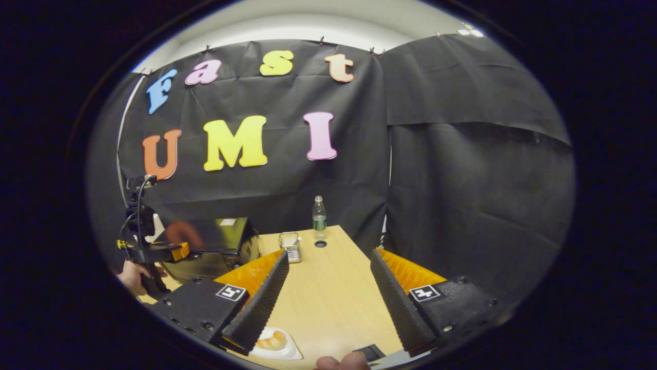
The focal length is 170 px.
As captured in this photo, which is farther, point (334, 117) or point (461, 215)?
point (334, 117)

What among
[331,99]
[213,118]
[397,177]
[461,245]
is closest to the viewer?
[461,245]

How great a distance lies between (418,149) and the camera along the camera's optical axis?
78.7 cm

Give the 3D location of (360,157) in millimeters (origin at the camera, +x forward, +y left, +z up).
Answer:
(955, -184, 212)

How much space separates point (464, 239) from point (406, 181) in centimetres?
50.8

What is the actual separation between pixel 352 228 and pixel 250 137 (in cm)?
84.0

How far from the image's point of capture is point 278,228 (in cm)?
84.5

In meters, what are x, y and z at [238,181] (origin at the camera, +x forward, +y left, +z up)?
(0.746, 0.461, 0.044)

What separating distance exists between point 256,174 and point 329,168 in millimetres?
393

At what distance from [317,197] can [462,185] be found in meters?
0.663

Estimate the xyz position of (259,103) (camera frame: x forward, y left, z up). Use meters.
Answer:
(0.717, 0.379, 0.521)

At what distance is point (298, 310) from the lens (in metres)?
0.314

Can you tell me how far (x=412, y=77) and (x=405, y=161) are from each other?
2.088 ft

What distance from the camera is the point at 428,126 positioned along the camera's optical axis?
70.0 centimetres

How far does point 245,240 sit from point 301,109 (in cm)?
77.5

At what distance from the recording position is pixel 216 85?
0.569 m

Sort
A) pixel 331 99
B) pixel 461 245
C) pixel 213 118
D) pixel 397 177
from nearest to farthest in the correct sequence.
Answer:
pixel 461 245 < pixel 213 118 < pixel 331 99 < pixel 397 177

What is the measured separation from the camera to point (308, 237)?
2.261ft

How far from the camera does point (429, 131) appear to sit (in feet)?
2.280

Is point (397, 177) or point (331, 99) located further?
point (397, 177)

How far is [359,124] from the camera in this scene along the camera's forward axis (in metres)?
0.926

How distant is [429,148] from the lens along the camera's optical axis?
715 millimetres

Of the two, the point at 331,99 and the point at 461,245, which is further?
the point at 331,99
